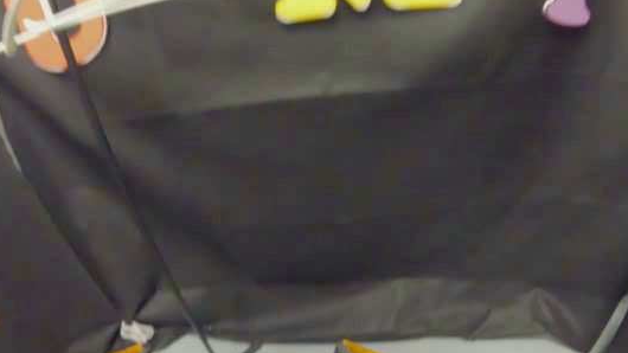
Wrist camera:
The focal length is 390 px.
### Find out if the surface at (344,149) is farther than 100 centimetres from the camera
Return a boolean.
false

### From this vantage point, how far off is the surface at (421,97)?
Approximately 66.8 centimetres.

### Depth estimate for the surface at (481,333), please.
It's about 78.8 centimetres away.

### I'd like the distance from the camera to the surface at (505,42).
59.9 centimetres from the camera.

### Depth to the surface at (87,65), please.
The surface at (87,65) sits about 63.4 centimetres away.

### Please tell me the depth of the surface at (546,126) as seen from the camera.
Approximately 68.0 centimetres.

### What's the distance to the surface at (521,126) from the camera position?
Estimated at 68.6 centimetres.

